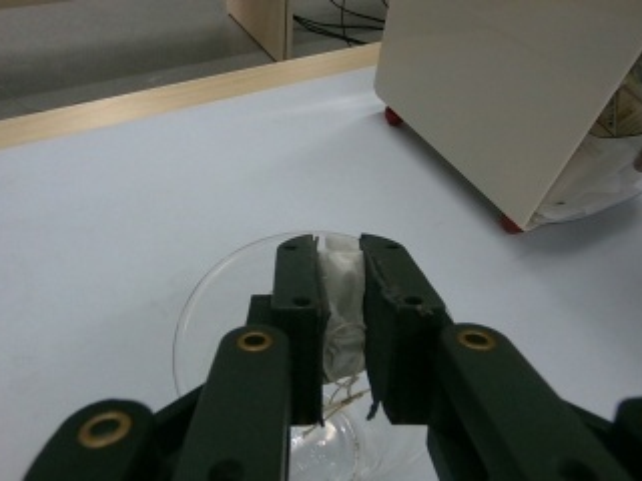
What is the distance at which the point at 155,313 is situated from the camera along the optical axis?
212mm

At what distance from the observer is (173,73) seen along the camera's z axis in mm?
1629

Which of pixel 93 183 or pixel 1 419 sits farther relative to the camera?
pixel 93 183

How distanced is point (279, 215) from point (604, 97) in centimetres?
16.9

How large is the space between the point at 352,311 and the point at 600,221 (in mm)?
255

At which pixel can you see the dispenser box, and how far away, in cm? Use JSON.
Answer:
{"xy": [508, 91], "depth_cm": 22.7}

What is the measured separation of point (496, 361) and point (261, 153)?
0.842 ft

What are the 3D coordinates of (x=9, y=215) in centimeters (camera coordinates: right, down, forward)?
(-18.2, -1.5, 24.4)

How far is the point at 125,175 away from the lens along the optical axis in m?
0.28

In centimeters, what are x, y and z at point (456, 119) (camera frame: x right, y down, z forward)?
(8.1, -7.3, 26.5)

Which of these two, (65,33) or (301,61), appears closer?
(301,61)

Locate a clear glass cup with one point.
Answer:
(201, 301)

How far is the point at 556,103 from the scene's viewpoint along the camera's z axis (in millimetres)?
205

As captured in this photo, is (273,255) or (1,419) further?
(273,255)

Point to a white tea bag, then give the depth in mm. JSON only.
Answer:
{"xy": [340, 305], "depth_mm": 99}

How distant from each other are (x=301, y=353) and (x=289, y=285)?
0.54 inches

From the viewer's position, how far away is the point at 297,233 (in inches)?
10.01

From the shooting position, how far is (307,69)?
0.41 metres

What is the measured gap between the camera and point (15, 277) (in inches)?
8.57

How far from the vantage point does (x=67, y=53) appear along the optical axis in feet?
5.47
